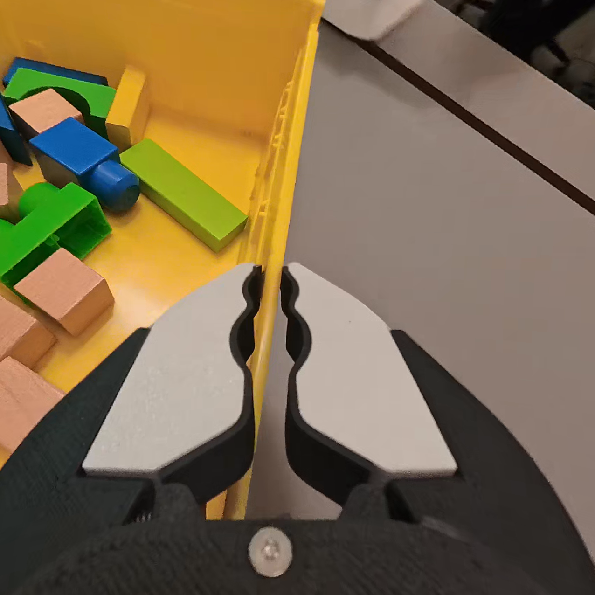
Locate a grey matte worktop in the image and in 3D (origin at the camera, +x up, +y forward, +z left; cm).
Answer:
[453, 230], at (5.7, 32.0, -12.5)

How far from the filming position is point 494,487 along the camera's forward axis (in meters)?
0.07

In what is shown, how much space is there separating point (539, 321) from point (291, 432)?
0.29m

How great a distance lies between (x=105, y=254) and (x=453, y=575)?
22.6cm

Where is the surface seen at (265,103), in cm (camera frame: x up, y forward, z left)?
(14.3, 27.0, 2.5)

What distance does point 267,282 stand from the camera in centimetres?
13.5

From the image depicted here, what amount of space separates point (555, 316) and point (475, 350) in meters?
0.09

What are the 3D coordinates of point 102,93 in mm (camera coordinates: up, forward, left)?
(136, 237, 131)

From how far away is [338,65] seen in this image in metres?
0.37

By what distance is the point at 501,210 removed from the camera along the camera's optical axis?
346mm

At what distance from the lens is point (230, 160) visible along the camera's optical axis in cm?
27.9

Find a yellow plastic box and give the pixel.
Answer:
[162, 2]

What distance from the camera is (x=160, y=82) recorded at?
25.9cm

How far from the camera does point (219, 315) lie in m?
0.10

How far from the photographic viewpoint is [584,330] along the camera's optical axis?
1.026ft
